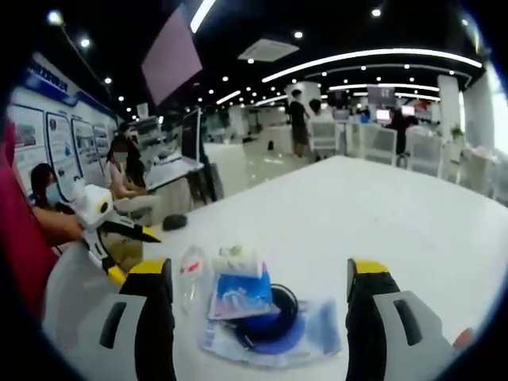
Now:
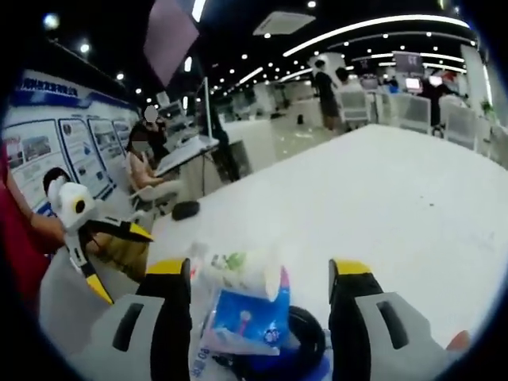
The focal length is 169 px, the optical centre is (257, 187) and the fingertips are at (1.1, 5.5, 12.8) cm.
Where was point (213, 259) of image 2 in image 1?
[219, 250]
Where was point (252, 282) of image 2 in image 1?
[247, 265]
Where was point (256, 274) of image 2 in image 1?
[251, 257]
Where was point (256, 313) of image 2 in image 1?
[249, 288]
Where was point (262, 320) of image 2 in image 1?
[254, 292]
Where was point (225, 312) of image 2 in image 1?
[227, 289]
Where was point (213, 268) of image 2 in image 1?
[219, 257]
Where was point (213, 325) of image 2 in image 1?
[217, 301]
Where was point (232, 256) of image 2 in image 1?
[233, 247]
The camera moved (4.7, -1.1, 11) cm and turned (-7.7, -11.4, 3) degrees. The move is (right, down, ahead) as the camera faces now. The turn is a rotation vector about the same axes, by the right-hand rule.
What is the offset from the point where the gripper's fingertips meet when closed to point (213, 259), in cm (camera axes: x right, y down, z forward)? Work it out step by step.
In image 1: (219, 250)
Lens distortion: small
Without the rotation = (219, 250) rotated by (7.7, 11.4, -3) degrees = (257, 225)
Disparity in x = 257 − 213 = 44 px
Pixels from centre = 257 − 257 = 0 px
Depth = (focal length × move right − pixels from centre × move ahead) ÷ disparity = (169 × 4.7 − 0 × 11) ÷ 44 = (794.3 − 0) ÷ 44 = 794.3 ÷ 44 = 18.1 cm
Right of the camera ≈ -5.0 cm
Down from the camera ≈ 8.3 cm
From the fingertips = (right, down, depth) − fingertips = (-5.0, 8.3, 18.1) − (1.1, 5.5, 12.8) = (-6.1, 2.8, 5.3) cm
Between the fingers? no
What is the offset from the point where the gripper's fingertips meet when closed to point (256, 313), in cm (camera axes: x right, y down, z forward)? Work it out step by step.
In image 1: (249, 288)
Lens distortion: too large to triangulate
Estimated depth ≈ 15.5 cm
Right of the camera ≈ -0.1 cm
Down from the camera ≈ 14.3 cm
From the fingertips = (right, down, depth) − fingertips = (-0.1, 14.3, 15.5) − (1.1, 5.5, 12.8) = (-1.2, 8.8, 2.7) cm
Between the fingers? no
